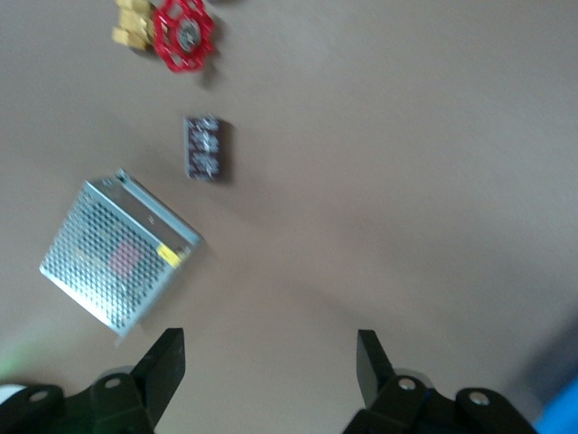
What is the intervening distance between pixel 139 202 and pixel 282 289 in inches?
5.86

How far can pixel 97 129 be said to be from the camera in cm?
30.9

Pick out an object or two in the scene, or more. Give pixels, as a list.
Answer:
- metal mesh box (117, 253)

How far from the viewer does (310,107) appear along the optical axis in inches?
10.62

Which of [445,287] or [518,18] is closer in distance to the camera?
[518,18]

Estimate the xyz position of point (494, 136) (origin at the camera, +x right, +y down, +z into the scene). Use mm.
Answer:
(147, -61, 252)

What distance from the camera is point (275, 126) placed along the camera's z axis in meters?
0.279

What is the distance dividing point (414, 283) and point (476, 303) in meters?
0.053

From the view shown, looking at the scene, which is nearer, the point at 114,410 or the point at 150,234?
the point at 114,410

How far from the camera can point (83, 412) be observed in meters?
0.102

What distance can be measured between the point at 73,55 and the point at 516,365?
1.514 ft

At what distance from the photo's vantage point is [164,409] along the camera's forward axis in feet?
0.422

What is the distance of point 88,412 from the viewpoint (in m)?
0.102

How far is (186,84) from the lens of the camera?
282 mm

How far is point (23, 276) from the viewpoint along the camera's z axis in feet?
1.230

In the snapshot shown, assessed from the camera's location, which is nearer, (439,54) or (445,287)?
(439,54)

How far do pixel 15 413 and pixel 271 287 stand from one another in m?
0.234

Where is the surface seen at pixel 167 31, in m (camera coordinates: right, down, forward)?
(-0.081, -0.124, 0.227)
